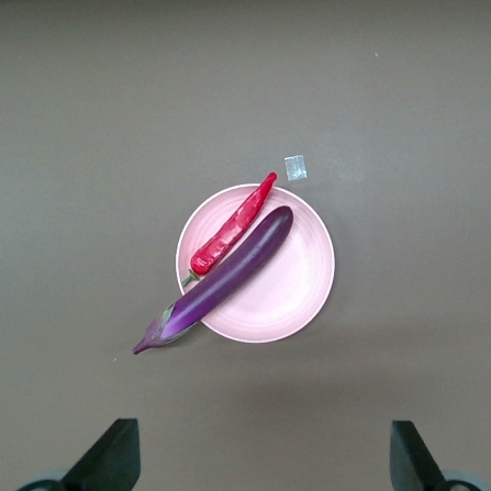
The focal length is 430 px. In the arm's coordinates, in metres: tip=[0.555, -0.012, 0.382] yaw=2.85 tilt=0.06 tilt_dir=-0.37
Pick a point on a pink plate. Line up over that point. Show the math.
Pink plate: at (283, 297)
Where the gripper would land: (302, 292)
Offset right in the image ≈ -0.024 m
Offset up in the image ≈ -0.006 m
Image right, in the arm's axes = (cos(yaw), sin(yaw)) = (cos(2.85), sin(2.85)) = (-0.958, 0.287)
Image up, in the arm's axes = (-sin(yaw), cos(yaw)) = (-0.287, -0.958)
Move = offset right · image right + offset up · image up = -0.024 · (-0.958, 0.287) + (-0.006) · (-0.287, -0.958) = (0.025, -0.001) m
Target = tip + move = (0.555, -0.012) + (0.025, -0.001) = (0.580, -0.013) m
Length of the move = √(0.025² + (-0.001)²) = 0.025 m
Already lined up (within 0.02 m)? 0.025 ≥ 0.02, so no
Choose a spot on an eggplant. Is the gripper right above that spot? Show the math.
Eggplant: at (254, 253)
Where the gripper would land: (302, 292)
Offset right in the image ≈ -0.054 m
Offset up in the image ≈ 0.053 m
Image right, in the arm's axes = (cos(yaw), sin(yaw)) = (cos(2.85), sin(2.85)) = (-0.958, 0.287)
Image up, in the arm's axes = (-sin(yaw), cos(yaw)) = (-0.287, -0.958)
Move = offset right · image right + offset up · image up = -0.054 · (-0.958, 0.287) + 0.053 · (-0.287, -0.958) = (0.037, -0.066) m
Target = tip + move = (0.555, -0.012) + (0.037, -0.066) = (0.592, -0.078) m
Length of the move = √(0.037² + (-0.066)²) = 0.076 m
Lined up (within 0.02 m)? 0.076 ≥ 0.02, so no
